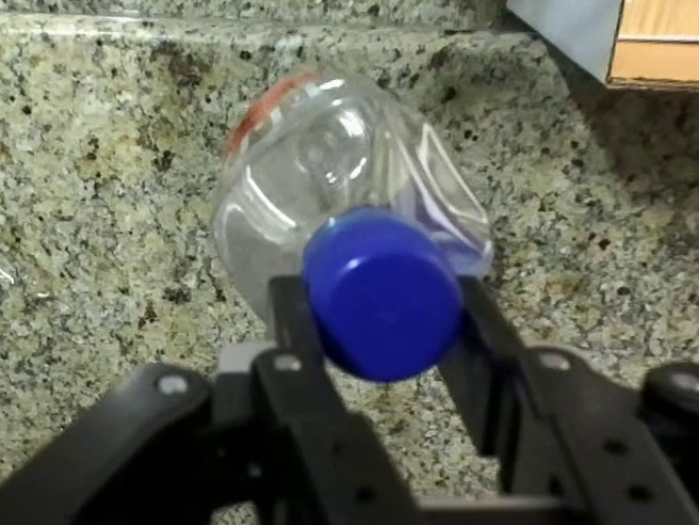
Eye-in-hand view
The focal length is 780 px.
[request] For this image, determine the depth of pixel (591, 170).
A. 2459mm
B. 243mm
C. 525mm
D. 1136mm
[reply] C
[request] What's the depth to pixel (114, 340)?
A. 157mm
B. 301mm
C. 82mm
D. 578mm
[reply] D
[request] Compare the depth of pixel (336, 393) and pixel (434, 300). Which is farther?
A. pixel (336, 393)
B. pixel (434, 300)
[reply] B
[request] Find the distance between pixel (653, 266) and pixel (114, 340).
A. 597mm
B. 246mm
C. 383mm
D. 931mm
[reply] C
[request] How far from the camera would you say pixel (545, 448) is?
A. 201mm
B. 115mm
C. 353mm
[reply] B
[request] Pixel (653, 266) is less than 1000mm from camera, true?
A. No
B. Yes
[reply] B
